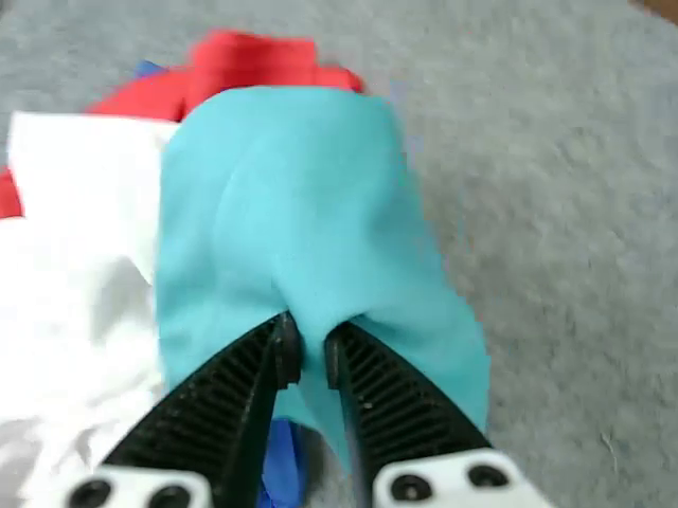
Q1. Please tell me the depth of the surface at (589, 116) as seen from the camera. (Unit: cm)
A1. around 29.5 cm

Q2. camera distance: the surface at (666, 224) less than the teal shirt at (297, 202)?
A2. no

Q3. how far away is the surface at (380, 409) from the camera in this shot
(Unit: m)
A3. around 0.094 m

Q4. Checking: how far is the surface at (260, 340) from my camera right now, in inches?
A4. around 4.7 in

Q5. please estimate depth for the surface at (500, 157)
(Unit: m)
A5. around 0.297 m

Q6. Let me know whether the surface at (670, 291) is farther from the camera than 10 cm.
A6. yes

